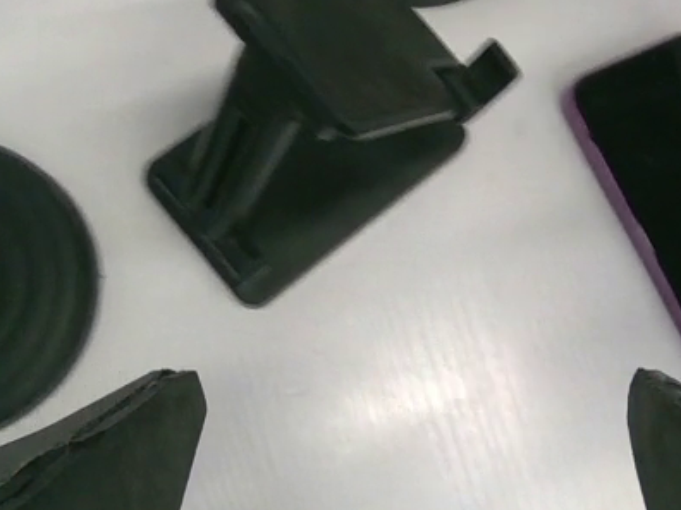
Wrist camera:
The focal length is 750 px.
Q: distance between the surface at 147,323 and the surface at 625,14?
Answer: Approx. 24.3 cm.
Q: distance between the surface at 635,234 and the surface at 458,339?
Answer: Approx. 8.7 cm.
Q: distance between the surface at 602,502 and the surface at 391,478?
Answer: Approx. 8.4 cm.
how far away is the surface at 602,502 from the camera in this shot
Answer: Approx. 27.8 cm.
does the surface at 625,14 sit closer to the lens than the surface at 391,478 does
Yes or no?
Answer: No.
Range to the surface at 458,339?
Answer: Approx. 29.0 cm.
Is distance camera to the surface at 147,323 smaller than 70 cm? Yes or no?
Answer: Yes.
